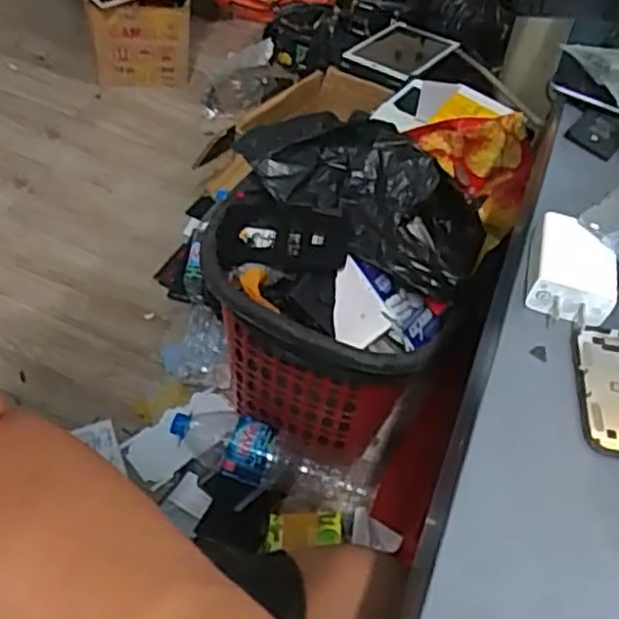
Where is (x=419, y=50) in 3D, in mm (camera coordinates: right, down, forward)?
(299, -707, 1914)

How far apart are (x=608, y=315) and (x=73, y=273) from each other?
3.473 feet

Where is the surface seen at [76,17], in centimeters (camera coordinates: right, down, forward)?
(-54.4, -68.7, 167.1)

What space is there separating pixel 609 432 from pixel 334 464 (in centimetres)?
74.8

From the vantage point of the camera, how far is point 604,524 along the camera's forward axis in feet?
0.99

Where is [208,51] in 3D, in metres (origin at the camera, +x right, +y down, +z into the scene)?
(-0.241, -0.623, 1.709)

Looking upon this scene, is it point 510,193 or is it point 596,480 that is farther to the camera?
point 510,193

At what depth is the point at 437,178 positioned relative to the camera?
0.82 m

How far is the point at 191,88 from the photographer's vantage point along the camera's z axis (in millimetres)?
1587

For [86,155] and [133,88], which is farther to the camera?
[133,88]

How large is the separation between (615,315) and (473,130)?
1.927ft

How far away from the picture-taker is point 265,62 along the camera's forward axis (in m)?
1.66

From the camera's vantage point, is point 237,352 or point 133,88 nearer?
point 237,352

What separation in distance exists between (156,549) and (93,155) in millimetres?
1294

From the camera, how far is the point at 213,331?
1136mm

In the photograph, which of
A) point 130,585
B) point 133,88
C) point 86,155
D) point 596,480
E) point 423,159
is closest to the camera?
point 130,585

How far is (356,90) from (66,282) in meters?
0.63

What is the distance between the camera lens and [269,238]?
854 mm

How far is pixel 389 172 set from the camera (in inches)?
33.86

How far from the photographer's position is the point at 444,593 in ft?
0.94

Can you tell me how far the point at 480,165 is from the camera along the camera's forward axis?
928mm

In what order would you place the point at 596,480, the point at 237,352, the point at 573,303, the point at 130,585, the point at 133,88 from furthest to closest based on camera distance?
the point at 133,88
the point at 237,352
the point at 573,303
the point at 596,480
the point at 130,585

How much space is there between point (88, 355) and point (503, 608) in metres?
0.98
